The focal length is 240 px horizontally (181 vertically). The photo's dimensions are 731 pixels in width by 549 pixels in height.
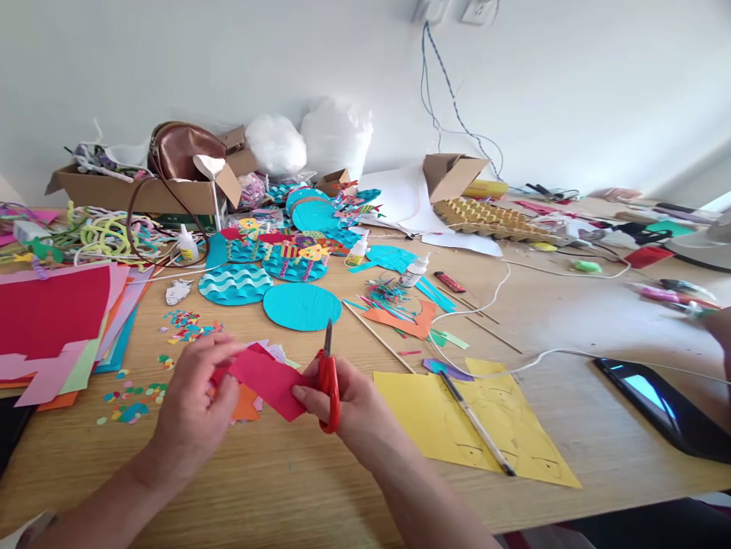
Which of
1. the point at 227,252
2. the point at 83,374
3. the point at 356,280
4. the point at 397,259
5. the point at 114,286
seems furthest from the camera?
the point at 397,259

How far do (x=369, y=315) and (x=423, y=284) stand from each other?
0.631 ft

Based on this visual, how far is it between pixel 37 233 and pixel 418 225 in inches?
39.03

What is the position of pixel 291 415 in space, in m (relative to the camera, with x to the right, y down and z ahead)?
(-0.063, 0.166, 0.203)

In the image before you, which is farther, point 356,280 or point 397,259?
point 397,259

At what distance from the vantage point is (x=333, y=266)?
1.877ft

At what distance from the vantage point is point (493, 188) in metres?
1.38

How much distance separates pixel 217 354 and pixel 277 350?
17.6 cm

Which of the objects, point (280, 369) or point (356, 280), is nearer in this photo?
point (280, 369)

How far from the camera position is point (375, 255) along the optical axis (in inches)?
25.79

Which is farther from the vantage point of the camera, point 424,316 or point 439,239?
point 439,239

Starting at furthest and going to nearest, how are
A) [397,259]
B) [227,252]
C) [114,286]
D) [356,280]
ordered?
1. [397,259]
2. [356,280]
3. [227,252]
4. [114,286]

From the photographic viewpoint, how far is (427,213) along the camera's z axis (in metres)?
0.97

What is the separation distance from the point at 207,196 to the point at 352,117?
2.098 ft

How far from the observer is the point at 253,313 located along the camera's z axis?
1.232 ft

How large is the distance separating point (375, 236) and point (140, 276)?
0.63 meters

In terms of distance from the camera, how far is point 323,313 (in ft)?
1.39

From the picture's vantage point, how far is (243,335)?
33.2 centimetres

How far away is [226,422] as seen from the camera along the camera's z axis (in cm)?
16.5

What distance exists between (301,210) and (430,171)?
623 millimetres

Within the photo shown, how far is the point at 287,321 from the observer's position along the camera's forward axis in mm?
382

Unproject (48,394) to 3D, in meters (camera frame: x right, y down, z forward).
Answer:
(-0.348, 0.185, 0.170)

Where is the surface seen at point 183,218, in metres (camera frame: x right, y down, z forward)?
(-0.462, -0.199, 0.510)
